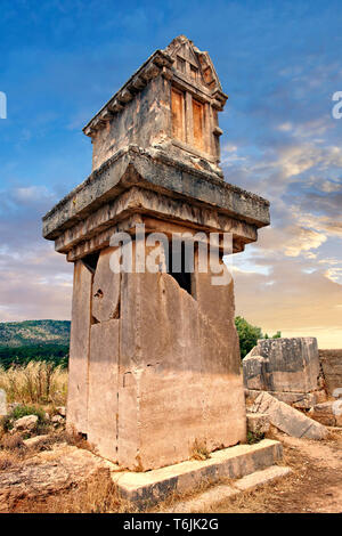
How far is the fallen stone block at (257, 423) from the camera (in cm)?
344.9
